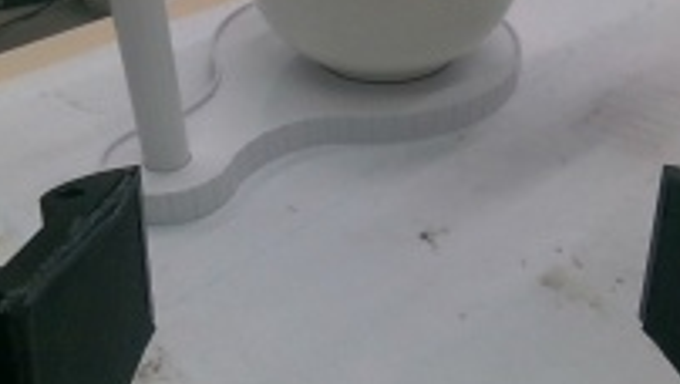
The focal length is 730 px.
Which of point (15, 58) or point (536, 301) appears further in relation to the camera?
point (15, 58)

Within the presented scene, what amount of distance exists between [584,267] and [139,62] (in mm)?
188

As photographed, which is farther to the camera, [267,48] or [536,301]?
[267,48]

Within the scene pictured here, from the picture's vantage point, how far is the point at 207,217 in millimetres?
305

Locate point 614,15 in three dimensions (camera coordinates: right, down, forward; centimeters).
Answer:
(17.5, -11.3, 46.9)

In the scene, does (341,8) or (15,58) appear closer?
(341,8)

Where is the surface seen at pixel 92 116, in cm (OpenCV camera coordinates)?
(-12.6, -3.8, 37.0)

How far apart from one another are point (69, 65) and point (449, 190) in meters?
0.235

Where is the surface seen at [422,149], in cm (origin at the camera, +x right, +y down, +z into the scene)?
(3.9, -2.0, 34.5)

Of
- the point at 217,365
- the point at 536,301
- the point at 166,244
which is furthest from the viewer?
the point at 166,244

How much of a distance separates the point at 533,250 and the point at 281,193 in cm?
10.8

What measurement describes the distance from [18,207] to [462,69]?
22.5 centimetres

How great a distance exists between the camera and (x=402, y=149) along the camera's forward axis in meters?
0.345

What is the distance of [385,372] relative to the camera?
0.240 m

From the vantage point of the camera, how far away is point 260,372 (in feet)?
0.788

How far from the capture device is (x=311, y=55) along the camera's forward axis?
1.167 feet

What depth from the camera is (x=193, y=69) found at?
392 millimetres

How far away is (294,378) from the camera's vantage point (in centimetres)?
23.8

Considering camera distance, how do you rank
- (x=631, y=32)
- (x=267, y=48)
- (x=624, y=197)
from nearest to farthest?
(x=624, y=197) < (x=267, y=48) < (x=631, y=32)

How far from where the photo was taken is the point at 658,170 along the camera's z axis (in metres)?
0.331

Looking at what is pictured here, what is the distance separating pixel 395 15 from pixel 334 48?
0.035 meters

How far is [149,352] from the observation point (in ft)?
0.809

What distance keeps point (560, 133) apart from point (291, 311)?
17.3 centimetres
